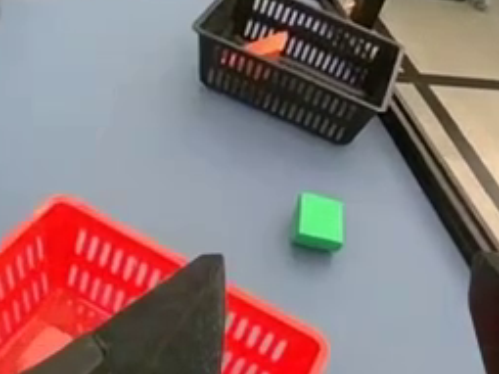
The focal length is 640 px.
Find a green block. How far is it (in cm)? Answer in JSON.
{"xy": [319, 222], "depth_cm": 39.8}
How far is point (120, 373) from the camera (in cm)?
6.4
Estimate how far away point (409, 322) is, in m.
0.391
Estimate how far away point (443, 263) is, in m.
0.437
